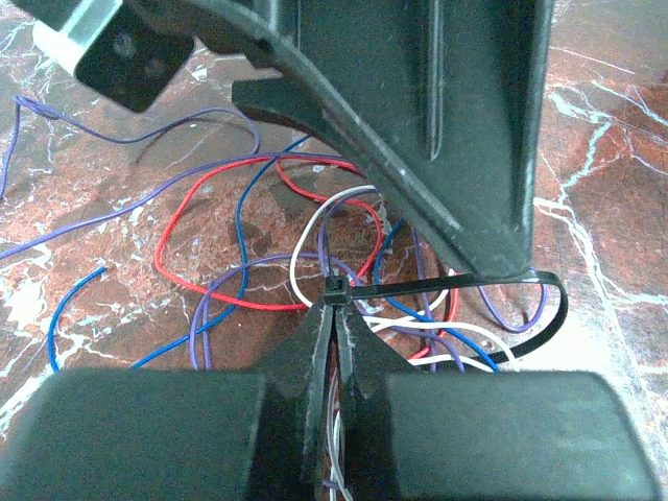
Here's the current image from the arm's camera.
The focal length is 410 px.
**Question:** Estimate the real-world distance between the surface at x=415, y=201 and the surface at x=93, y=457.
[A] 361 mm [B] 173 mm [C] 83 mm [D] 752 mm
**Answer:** [C]

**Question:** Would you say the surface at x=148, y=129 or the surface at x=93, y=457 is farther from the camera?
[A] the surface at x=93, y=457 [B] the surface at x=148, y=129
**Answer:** [B]

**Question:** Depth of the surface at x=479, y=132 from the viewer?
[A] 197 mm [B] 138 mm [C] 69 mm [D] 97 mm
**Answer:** [D]

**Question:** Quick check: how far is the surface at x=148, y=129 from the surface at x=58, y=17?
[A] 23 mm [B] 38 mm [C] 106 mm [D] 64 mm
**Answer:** [C]

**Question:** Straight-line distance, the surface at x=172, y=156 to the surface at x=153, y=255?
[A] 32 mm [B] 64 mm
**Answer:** [B]

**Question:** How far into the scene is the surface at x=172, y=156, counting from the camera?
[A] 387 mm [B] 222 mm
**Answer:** [B]

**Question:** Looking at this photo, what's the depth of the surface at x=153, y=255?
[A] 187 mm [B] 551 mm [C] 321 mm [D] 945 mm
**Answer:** [A]

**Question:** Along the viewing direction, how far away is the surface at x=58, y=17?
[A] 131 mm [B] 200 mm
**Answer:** [A]

